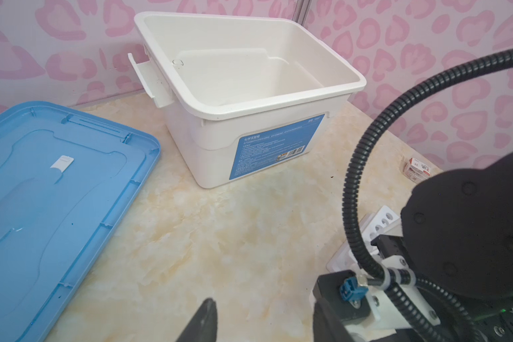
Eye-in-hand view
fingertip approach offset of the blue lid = 0.189 m
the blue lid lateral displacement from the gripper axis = Left by 0.284 m
